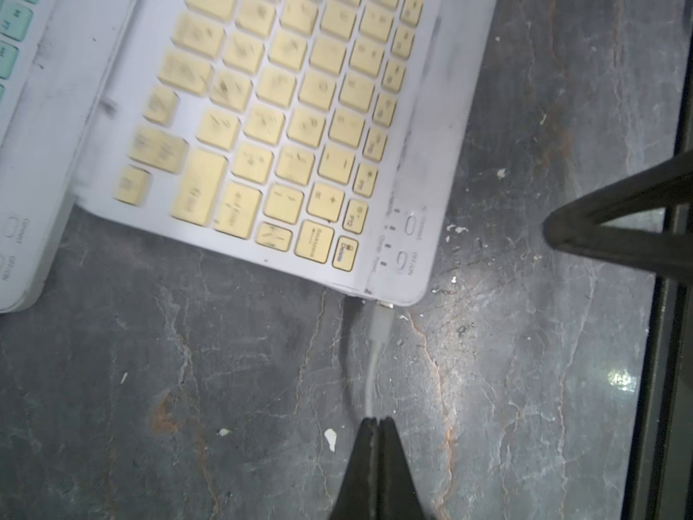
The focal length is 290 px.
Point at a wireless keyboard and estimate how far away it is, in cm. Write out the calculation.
Position in the image: (276, 139)
Edges: (112, 74), (457, 156)
Size in pixels = √((457 − 112)² + (156 − 74)²) = 355 px
Actual size ≈ 16.8 cm
Distance = focal length × actual size ÷ size in pixels = 290 × 16.8 ÷ 355 = 13.7 cm
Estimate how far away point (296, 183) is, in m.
0.142
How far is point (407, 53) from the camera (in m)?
0.150
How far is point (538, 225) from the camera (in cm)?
17.0
